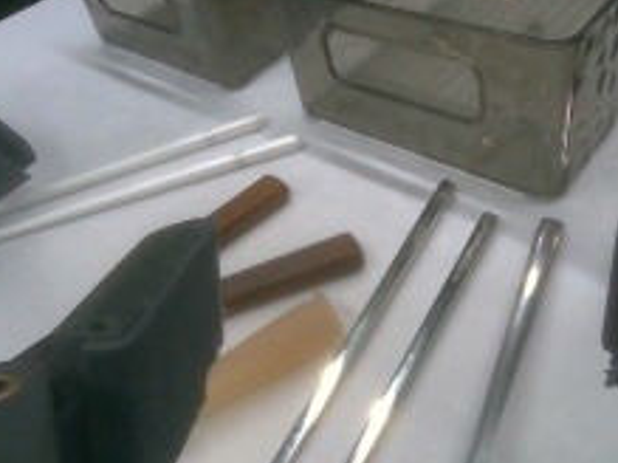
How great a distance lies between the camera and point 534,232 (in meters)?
0.246

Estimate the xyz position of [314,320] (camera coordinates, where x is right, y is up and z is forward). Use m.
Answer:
(0.003, -0.033, 0.227)

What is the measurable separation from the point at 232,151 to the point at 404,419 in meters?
0.181

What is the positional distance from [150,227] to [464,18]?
0.230 meters

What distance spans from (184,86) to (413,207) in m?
0.188

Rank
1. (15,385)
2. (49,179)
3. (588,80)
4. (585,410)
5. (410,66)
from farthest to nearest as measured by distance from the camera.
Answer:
(49,179), (410,66), (588,80), (585,410), (15,385)

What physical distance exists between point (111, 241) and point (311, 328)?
0.123 m

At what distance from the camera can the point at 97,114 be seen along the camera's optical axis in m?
0.385

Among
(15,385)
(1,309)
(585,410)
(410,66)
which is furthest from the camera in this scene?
(1,309)

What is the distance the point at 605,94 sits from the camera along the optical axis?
0.814ft

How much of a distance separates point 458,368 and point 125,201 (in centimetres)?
18.9

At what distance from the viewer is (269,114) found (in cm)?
34.7

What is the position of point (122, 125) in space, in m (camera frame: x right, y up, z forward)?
(-0.109, 0.063, 0.369)

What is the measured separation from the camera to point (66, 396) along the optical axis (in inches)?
2.76

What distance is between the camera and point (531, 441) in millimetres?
188

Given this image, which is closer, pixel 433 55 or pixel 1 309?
pixel 433 55

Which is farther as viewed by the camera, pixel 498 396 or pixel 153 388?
pixel 498 396

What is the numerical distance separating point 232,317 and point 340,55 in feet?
0.425

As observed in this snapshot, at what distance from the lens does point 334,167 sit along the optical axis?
0.301 meters

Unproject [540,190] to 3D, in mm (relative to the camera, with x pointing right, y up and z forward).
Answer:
(98, 17, 253)

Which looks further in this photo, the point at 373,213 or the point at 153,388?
the point at 373,213

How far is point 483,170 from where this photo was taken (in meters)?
0.268

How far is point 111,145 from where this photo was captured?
1.170 feet
